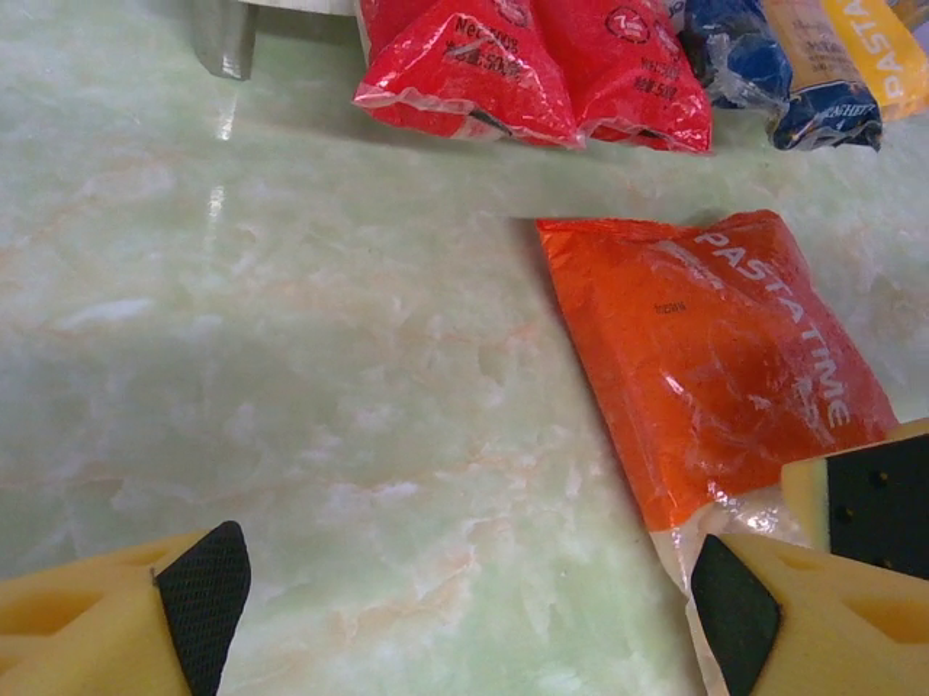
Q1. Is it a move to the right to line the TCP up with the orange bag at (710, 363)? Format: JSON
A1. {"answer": true}

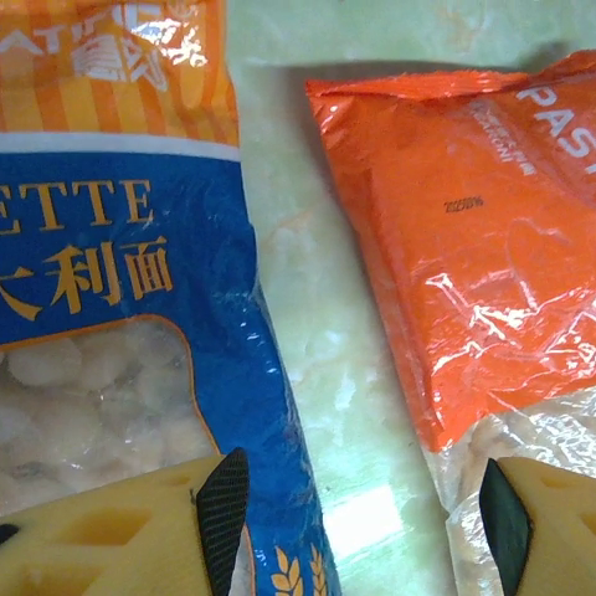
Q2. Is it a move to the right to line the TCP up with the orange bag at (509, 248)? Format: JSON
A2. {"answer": true}

